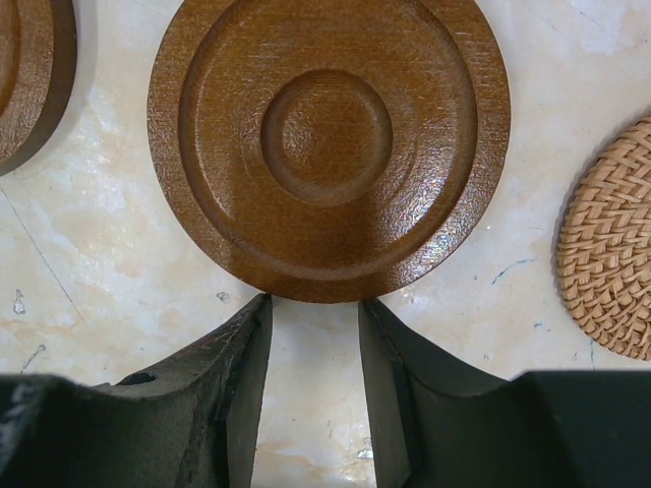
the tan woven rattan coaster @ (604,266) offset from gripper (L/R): right: 4.1 in
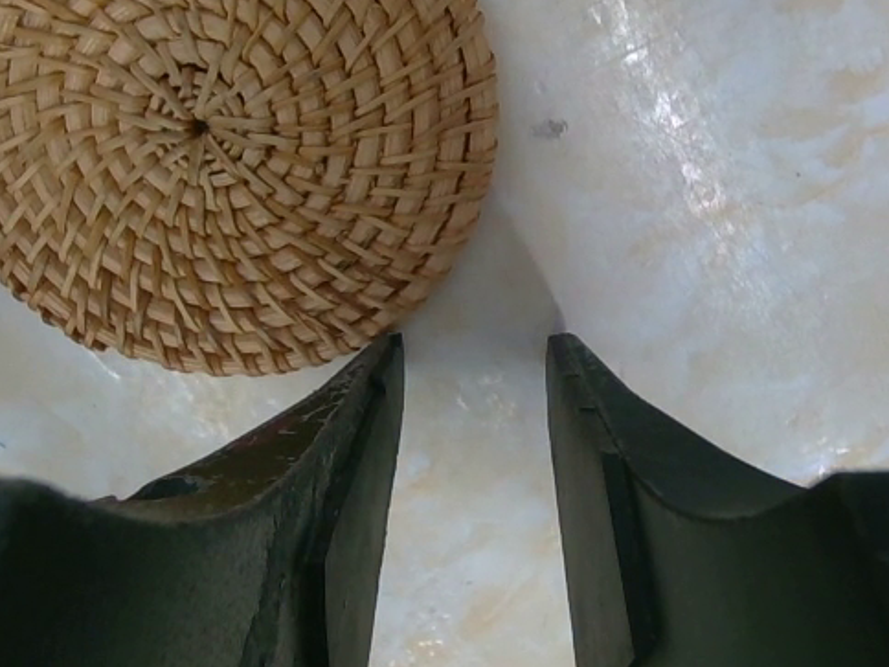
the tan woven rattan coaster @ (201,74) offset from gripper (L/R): left: 1.9 in
